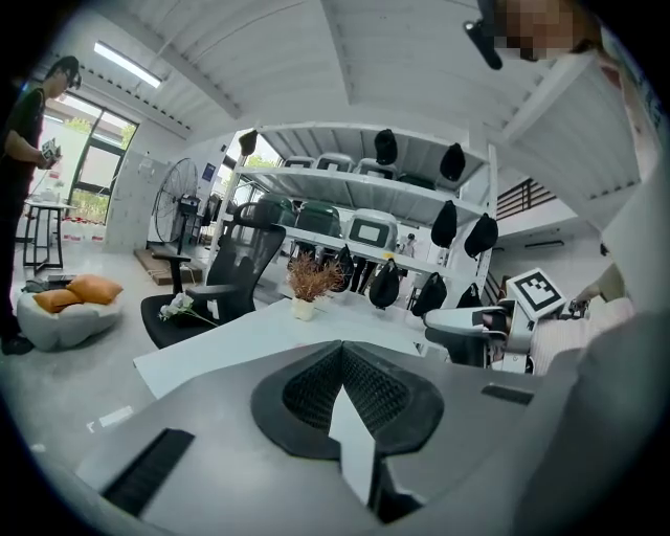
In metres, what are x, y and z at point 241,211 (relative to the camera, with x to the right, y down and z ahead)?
(-0.656, -0.384, 0.947)

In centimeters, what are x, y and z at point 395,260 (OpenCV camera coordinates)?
(31.8, -4.5, 84.4)

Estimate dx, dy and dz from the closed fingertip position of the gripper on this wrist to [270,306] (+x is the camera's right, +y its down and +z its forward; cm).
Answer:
(-29.2, 10.8, 52.1)

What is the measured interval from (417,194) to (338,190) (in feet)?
1.946

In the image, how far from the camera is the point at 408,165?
117.4 cm

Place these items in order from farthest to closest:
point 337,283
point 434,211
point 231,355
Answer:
1. point 434,211
2. point 337,283
3. point 231,355

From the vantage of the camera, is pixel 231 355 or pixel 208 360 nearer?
pixel 208 360

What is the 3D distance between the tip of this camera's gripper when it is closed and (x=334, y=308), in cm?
78.2

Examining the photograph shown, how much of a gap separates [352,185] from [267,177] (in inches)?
28.78

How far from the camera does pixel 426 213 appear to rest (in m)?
1.090

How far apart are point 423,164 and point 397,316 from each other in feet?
4.079

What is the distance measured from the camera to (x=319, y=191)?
128.7cm

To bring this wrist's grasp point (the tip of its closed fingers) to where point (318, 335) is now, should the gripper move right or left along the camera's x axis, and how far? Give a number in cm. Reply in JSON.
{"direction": "left", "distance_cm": 7.4}

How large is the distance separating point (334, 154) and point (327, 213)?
1.583 feet

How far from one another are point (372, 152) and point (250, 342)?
151.9 centimetres

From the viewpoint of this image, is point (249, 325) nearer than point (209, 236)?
Yes

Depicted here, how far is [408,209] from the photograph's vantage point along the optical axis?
117.1 cm

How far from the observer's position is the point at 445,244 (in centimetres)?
77.3

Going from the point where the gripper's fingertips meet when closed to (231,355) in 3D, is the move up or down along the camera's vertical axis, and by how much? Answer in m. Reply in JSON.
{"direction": "down", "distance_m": 0.150}

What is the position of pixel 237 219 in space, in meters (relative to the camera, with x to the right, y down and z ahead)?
(-0.689, -0.337, 0.953)

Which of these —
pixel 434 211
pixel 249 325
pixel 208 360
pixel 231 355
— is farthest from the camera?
pixel 434 211

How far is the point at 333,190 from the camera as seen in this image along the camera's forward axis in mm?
1180

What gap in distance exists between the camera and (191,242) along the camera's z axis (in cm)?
329.8

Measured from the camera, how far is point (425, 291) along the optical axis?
0.739 m

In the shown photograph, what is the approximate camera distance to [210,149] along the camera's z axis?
2.887 meters

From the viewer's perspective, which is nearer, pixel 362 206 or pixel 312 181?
pixel 312 181

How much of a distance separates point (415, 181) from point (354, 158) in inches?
26.47
